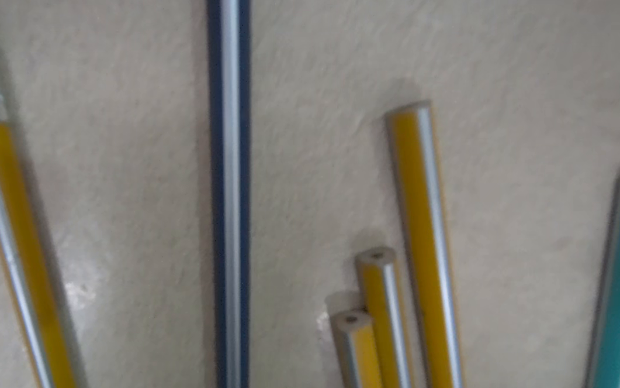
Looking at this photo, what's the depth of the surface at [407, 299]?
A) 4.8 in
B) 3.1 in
B
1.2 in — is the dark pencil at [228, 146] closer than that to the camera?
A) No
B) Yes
A
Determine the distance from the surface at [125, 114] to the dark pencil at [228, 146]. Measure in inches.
0.7 in
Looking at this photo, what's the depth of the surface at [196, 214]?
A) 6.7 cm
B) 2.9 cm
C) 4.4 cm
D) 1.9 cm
A
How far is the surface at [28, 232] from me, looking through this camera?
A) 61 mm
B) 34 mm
A
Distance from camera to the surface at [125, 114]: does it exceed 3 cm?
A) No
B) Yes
B
